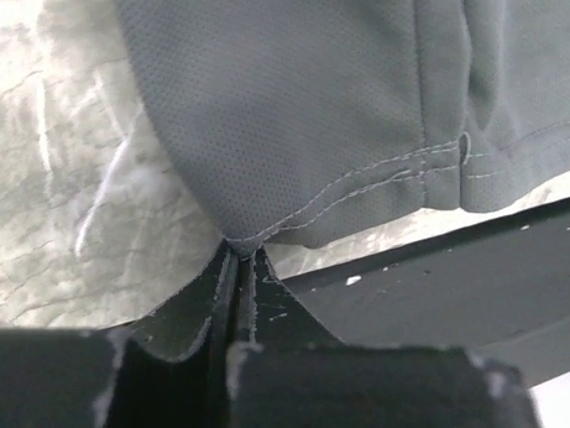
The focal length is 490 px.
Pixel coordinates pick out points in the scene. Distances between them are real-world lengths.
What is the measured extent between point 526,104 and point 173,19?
11.6cm

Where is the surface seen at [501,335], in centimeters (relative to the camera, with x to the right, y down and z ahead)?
(10.2, 5.7, 23.4)

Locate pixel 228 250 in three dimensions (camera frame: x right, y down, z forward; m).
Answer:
(-0.015, 0.010, 0.131)

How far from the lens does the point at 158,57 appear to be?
0.110m

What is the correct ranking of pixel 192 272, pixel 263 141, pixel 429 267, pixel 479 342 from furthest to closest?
pixel 479 342, pixel 429 267, pixel 192 272, pixel 263 141

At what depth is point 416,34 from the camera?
13.0cm

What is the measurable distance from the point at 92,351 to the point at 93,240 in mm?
108

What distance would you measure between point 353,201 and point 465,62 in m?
0.051

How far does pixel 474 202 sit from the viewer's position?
0.165 metres

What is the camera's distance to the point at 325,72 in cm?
12.8

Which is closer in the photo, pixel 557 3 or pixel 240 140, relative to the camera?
pixel 240 140

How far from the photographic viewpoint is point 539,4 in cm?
14.4

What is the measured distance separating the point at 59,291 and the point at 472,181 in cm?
13.2

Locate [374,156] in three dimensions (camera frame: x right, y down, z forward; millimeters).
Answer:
(26, -17, 145)

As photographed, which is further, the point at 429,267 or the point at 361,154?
the point at 429,267

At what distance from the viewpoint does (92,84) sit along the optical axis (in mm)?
111

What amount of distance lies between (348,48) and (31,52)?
77 mm

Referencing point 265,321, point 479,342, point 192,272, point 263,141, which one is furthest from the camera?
point 479,342

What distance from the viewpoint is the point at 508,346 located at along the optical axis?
0.795ft

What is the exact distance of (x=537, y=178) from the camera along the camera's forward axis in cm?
16.8

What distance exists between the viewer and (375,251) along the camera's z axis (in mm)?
177

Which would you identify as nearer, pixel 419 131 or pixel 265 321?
pixel 265 321

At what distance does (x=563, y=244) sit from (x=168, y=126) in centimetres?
18.3
